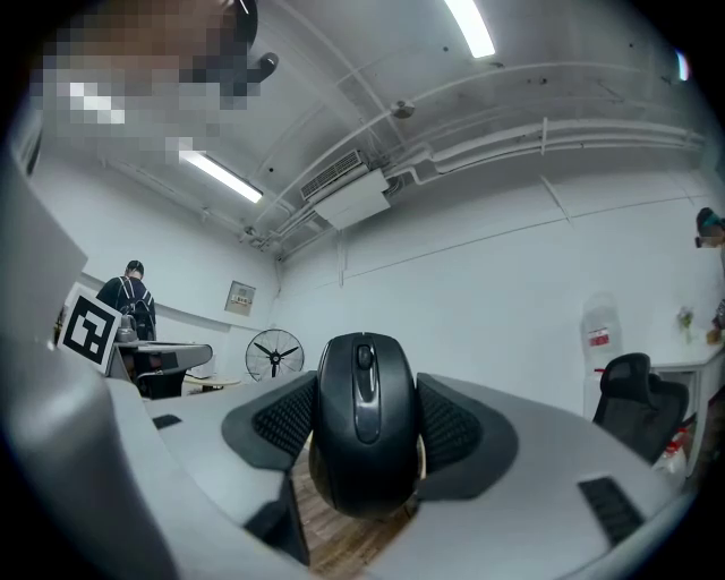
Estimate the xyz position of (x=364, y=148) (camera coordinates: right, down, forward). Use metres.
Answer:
(-0.021, -1.624, 1.638)

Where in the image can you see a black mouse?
(366, 421)

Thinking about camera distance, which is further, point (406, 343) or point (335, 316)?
point (335, 316)

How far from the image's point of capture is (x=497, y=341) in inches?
42.62

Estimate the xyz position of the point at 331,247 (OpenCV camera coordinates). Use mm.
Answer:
(-552, -681, 2651)

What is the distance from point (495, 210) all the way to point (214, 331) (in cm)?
410.2

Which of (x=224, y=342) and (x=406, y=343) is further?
(x=224, y=342)

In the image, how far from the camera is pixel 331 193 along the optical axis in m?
1.85

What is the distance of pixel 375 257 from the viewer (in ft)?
6.77

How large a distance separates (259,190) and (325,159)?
2.917ft

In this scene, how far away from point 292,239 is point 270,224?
487mm

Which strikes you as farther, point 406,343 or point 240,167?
point 240,167

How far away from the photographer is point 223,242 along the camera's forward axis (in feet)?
8.01

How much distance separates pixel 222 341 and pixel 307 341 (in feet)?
5.06

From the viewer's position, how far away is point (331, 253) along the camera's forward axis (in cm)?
260.1

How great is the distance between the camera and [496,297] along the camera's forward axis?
1183mm

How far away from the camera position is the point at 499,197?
138.1 centimetres

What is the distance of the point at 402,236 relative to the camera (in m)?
1.94
